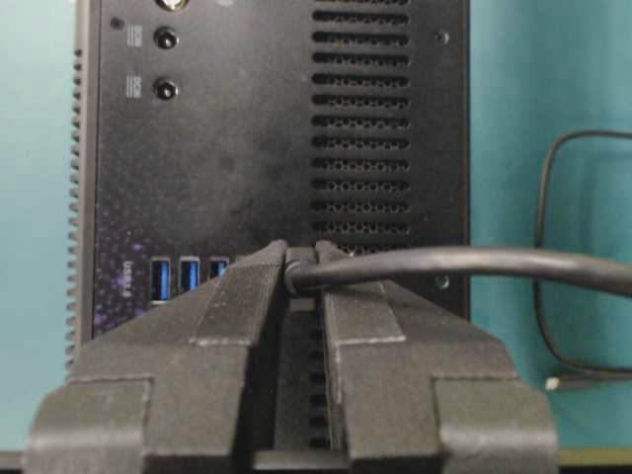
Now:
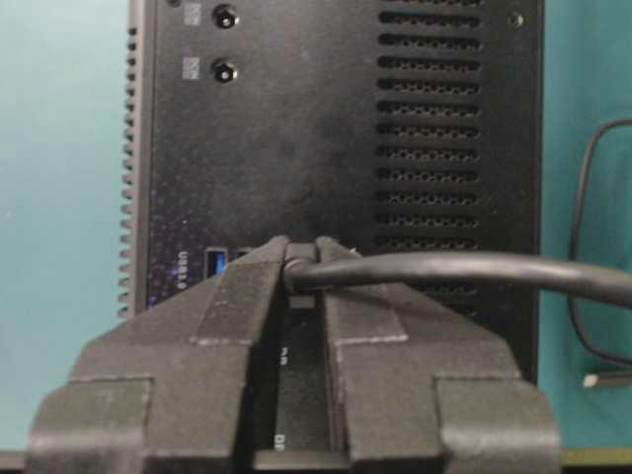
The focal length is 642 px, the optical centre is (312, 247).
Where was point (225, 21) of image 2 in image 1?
[166, 42]
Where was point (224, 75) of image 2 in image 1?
[167, 93]
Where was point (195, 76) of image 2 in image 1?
[137, 94]
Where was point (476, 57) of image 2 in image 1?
[405, 73]
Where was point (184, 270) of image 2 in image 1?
[128, 279]
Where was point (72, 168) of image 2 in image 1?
[42, 182]
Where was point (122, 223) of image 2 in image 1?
[70, 235]
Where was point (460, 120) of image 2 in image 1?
[392, 133]
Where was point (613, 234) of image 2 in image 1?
[574, 240]
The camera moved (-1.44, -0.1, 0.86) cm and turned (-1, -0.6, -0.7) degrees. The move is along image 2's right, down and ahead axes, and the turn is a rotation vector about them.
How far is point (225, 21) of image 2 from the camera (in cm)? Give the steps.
Same point in image 1: (166, 42)
Lens distortion: small
Without the rotation = (166, 42) rotated by (1, 0.6, 0.7) degrees = (175, 28)
Disparity in x = 175 - 225 = -50 px
Pixels from centre = 175 - 312 = -137 px
Depth = (focal length * move right - pixels from centre * move ahead) / disparity = (642 * (-1.44) - (-137) * 0.86) / (-50) = (-924.48 - (-117.82)) / (-50) = -806.66 / (-50) = 16.1 cm
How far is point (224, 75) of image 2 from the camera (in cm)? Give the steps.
Same point in image 1: (167, 93)
Lens distortion: small
Without the rotation = (167, 93) rotated by (1, 0.6, 0.7) degrees = (175, 80)
Disparity in x = 175 - 224 = -49 px
Pixels from centre = 175 - 312 = -137 px
Depth = (focal length * move right - pixels from centre * move ahead) / disparity = (642 * (-1.44) - (-137) * 0.86) / (-49) = (-924.48 - (-117.82)) / (-49) = -806.66 / (-49) = 16.5 cm
